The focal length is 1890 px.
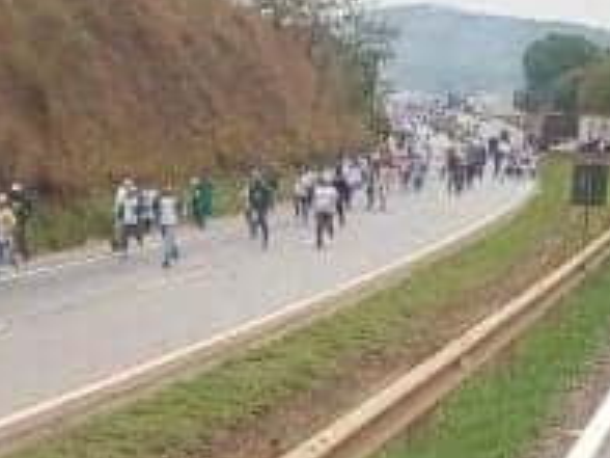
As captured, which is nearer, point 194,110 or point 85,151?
point 85,151

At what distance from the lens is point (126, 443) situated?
13.1 meters

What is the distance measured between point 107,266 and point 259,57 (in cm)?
4362

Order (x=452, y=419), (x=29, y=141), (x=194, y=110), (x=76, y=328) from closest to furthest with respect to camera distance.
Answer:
(x=452, y=419)
(x=76, y=328)
(x=29, y=141)
(x=194, y=110)

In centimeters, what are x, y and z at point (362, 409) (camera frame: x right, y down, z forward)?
(28, 89, 935)

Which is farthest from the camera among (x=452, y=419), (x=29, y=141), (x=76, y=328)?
(x=29, y=141)

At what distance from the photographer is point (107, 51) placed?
191 ft

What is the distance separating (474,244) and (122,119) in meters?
19.1

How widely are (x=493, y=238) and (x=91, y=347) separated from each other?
2039 centimetres

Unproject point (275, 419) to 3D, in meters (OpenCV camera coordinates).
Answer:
(-0.23, 1.50, 14.97)

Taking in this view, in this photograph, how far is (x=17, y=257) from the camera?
37.2 metres

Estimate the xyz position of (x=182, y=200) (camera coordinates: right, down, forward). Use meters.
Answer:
(-3.70, -0.84, 56.83)

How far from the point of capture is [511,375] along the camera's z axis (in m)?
15.2

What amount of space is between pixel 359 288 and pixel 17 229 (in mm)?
9693

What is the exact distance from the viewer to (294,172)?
239 ft

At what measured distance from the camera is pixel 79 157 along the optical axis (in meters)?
48.4

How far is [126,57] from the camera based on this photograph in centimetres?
5970

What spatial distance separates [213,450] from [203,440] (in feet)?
0.72

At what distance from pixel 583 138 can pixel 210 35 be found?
31.0m

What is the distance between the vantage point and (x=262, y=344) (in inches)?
784

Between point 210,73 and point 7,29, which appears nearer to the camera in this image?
point 7,29

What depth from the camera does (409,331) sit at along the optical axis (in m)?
20.5
